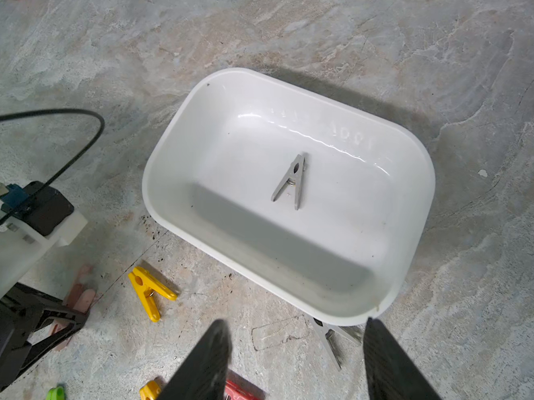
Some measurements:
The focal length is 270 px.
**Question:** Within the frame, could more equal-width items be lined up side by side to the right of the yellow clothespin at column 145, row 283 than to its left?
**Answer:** Yes.

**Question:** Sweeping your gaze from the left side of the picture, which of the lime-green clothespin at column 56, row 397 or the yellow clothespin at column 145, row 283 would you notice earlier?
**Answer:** The lime-green clothespin.

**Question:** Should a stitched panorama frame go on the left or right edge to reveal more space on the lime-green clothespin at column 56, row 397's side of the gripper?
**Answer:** Left.

